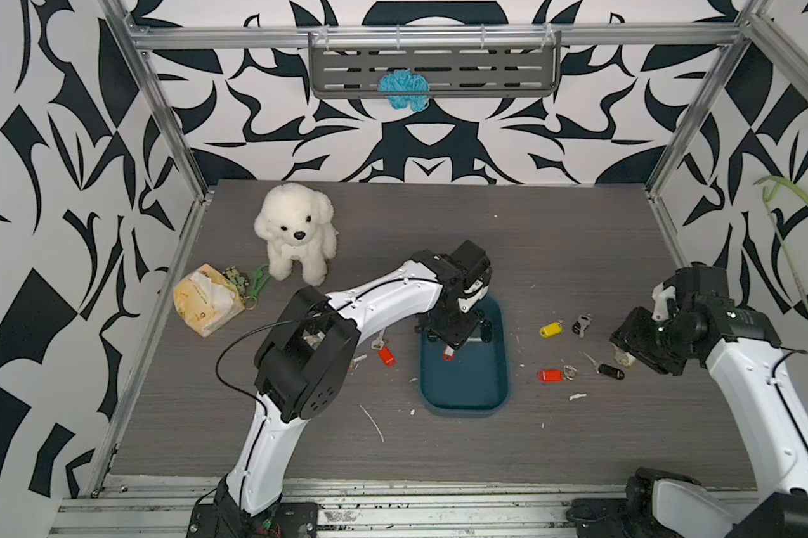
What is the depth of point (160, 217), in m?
1.101
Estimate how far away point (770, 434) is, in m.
0.458
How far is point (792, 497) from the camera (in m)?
0.403
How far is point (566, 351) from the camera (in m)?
0.949
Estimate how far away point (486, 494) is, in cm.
80.2
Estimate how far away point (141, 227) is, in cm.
99.5
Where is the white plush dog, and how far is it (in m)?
(295, 222), 0.921 m
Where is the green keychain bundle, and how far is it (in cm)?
(248, 286), 103.3 cm
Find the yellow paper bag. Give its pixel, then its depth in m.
(207, 298), 0.959 m
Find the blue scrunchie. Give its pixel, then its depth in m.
(404, 89), 0.923 m
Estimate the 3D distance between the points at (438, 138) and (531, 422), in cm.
66.1
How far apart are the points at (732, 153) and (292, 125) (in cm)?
95.0
